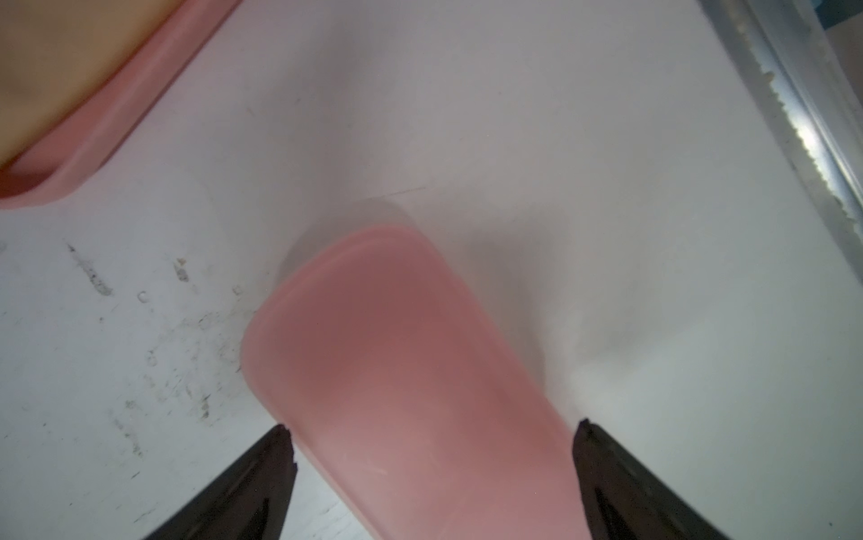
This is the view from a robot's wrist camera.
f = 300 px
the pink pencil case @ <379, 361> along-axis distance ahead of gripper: 2 cm
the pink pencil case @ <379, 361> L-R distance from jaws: Left 2 cm
